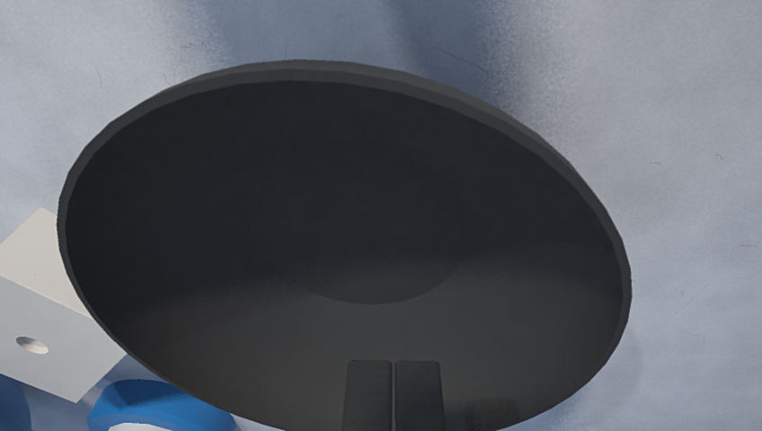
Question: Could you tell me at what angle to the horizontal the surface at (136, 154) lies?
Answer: Approximately 59 deg.

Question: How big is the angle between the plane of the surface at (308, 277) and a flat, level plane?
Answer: Approximately 0 deg.

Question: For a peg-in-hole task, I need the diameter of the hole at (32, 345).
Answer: Approximately 1.3 cm.

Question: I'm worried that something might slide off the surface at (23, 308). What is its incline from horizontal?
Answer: Approximately 0 deg.

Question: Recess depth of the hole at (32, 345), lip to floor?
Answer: Approximately 0.3 cm.

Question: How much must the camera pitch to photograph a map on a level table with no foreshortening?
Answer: Approximately 41 deg.

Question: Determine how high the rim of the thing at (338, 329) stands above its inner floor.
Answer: Approximately 4.1 cm.

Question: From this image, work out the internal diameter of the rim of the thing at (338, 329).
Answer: Approximately 15.4 cm.

